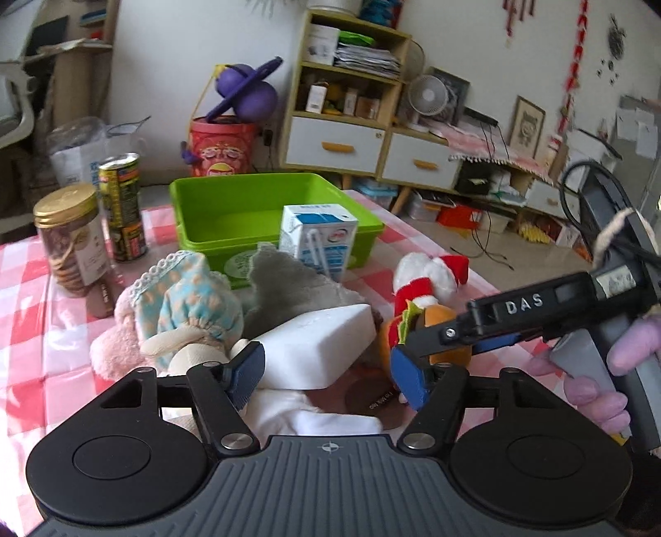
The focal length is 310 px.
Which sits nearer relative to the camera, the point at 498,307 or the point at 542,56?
the point at 498,307

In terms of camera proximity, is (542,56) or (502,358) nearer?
(502,358)

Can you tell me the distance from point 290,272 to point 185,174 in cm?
123.5

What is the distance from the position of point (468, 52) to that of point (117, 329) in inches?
69.26

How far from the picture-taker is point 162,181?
1.228 metres

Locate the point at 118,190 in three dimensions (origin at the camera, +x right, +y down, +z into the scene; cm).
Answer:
(-24.2, -10.1, 28.3)

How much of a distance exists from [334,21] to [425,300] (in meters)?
1.058

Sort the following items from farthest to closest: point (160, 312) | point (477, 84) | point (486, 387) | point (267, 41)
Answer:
point (477, 84) → point (267, 41) → point (160, 312) → point (486, 387)

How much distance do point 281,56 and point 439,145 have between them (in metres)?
0.765

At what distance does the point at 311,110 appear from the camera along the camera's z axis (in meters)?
1.000

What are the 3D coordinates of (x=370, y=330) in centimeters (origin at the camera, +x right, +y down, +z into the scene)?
(3.3, 4.2, 24.7)

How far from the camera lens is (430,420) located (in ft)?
0.220

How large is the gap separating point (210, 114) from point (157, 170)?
0.459 metres

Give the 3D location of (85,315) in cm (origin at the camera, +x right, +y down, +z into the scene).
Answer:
(-26.4, 4.0, 25.5)

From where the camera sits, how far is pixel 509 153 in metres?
1.308

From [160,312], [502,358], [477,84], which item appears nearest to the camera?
[160,312]

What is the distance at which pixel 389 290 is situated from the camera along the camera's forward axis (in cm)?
39.4

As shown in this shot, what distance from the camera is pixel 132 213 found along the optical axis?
1.028ft

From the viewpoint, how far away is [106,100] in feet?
3.095

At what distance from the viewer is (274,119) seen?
46.26 inches

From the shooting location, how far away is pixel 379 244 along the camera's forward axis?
1.609ft

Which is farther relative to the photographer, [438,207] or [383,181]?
[438,207]

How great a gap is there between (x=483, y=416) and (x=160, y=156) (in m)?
1.457
